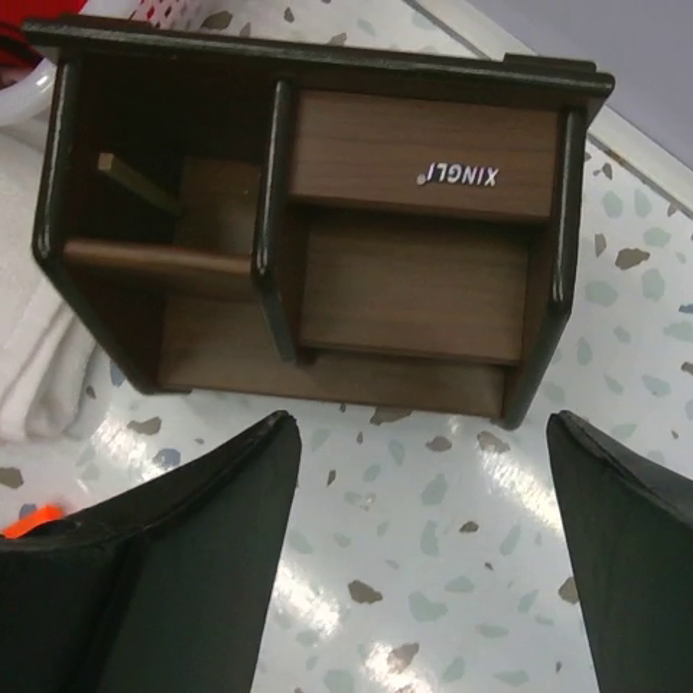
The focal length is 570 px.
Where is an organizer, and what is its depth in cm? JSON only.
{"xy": [289, 220], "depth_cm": 20.5}
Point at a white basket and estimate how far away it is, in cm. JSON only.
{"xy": [19, 101], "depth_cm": 22.5}
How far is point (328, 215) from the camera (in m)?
0.239
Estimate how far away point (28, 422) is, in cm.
28.4
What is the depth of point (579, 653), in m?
0.307
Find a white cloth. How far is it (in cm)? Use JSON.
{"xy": [22, 347], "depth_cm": 28.5}
